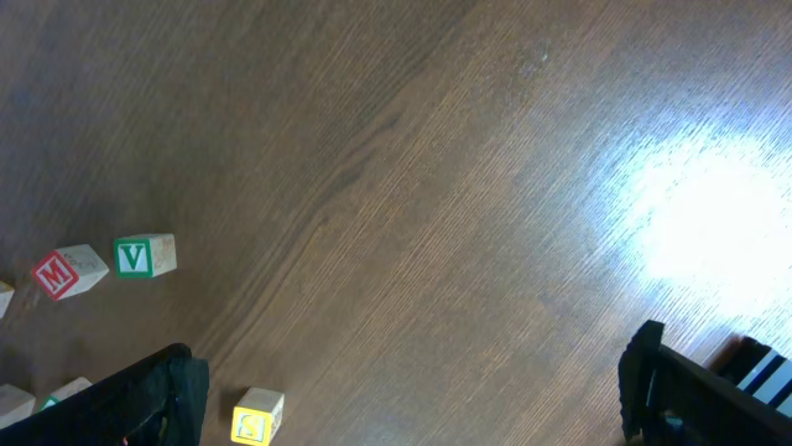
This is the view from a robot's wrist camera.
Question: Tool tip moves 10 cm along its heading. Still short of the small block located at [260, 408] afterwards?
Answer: yes

